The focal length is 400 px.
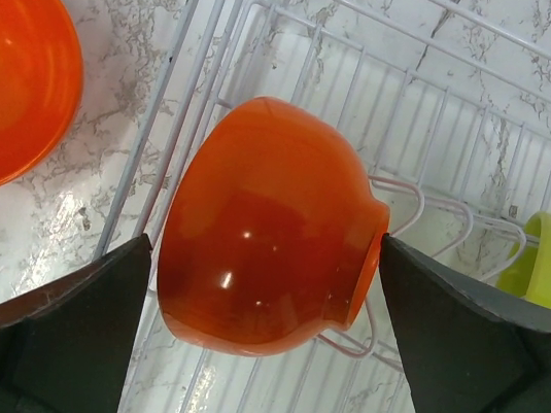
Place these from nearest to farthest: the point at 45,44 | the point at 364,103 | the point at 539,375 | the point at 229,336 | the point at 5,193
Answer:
the point at 539,375 → the point at 229,336 → the point at 45,44 → the point at 5,193 → the point at 364,103

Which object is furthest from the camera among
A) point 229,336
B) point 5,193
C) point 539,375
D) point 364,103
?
point 364,103

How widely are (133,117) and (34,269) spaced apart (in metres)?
0.10

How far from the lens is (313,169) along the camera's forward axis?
13.9 cm

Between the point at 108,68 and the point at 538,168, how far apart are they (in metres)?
0.30

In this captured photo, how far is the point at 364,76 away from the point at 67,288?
0.22 meters

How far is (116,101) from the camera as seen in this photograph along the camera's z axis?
230 mm

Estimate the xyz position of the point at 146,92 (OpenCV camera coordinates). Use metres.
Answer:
(-0.076, -0.067, 0.233)

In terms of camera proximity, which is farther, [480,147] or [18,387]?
[480,147]

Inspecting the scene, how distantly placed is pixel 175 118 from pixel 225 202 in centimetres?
12.7

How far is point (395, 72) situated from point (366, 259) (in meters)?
0.17

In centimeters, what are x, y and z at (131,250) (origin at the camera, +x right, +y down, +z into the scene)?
(-4.7, 1.4, 13.0)

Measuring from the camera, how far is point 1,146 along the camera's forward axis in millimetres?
186

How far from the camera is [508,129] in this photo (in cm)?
28.4

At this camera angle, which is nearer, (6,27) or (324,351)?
(6,27)

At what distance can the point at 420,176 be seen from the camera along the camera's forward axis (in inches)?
10.63

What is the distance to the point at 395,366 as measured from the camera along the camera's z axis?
0.895 ft

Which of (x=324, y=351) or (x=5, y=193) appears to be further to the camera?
(x=324, y=351)

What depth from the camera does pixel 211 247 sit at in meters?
0.13

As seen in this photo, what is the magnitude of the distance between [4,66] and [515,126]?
1.045ft

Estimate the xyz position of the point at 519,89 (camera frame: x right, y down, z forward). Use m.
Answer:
(0.174, -0.084, 0.284)

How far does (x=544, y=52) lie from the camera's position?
250 mm

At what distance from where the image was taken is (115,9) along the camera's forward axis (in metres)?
0.23
